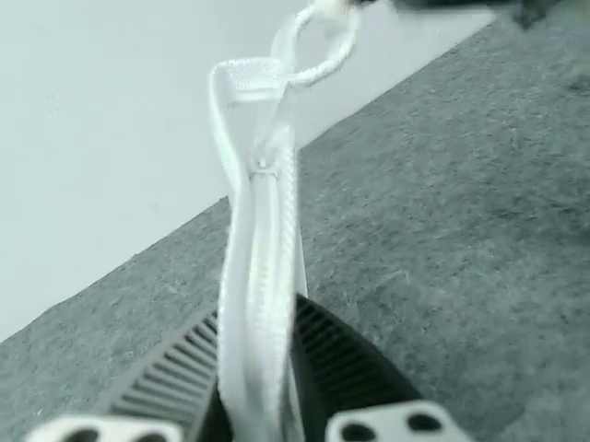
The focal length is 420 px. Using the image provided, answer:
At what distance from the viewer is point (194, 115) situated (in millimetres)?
487

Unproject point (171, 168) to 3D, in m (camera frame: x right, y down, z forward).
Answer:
(-0.146, -0.064, 0.498)

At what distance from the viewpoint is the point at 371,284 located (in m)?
0.35

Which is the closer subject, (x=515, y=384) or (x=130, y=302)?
(x=515, y=384)

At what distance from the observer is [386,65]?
591mm

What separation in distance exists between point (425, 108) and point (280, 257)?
1.560 ft

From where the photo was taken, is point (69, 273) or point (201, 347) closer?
point (201, 347)

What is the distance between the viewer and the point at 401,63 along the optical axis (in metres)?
0.60

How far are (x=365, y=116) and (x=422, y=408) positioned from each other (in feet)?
1.75

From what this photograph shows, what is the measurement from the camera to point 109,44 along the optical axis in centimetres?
41.8

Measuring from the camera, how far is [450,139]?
0.46 m

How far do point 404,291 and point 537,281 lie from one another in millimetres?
92

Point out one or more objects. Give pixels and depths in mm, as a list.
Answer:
- slider [262,165]: 125 mm

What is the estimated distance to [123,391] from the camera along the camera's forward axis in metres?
0.08

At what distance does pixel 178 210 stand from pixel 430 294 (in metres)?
0.33

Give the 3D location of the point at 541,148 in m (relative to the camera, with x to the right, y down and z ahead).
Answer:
(0.236, -0.071, 0.399)

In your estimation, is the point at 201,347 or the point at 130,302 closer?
the point at 201,347

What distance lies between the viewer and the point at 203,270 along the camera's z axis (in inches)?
17.53
